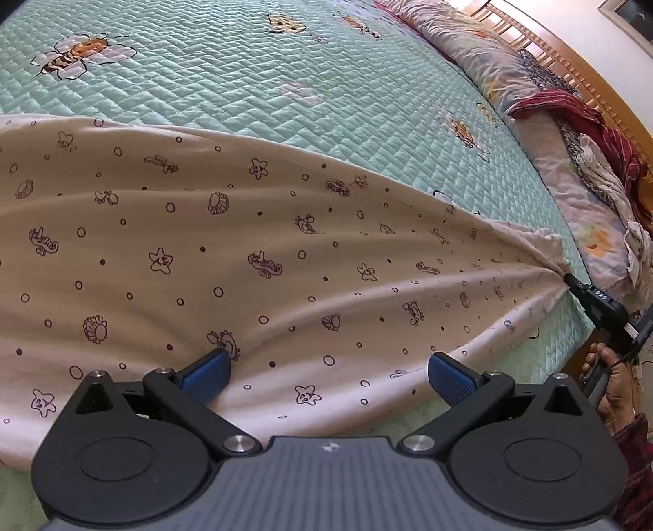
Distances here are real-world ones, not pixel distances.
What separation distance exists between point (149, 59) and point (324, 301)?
283mm

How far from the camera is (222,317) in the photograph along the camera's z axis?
142mm

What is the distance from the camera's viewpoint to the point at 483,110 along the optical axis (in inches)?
24.93

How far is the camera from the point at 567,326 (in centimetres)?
34.7

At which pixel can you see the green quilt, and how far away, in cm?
(245, 77), 24.0 cm

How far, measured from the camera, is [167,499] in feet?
0.128

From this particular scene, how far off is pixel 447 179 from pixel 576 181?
0.591 metres

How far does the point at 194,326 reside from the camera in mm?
133

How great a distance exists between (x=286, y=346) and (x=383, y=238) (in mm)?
105

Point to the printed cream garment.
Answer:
[253, 253]

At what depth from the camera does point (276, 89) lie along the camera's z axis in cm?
25.1

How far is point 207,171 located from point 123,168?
0.165 ft

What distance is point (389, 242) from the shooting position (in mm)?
212

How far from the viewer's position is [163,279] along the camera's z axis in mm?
131

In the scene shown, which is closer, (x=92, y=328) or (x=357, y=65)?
(x=92, y=328)

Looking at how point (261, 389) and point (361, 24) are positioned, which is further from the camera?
point (361, 24)

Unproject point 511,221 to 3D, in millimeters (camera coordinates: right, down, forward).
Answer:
(251, -86, 365)

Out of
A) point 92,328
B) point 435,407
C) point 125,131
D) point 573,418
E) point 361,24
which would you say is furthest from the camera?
point 361,24

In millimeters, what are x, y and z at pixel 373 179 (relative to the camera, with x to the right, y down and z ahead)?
(32, -77, 216)
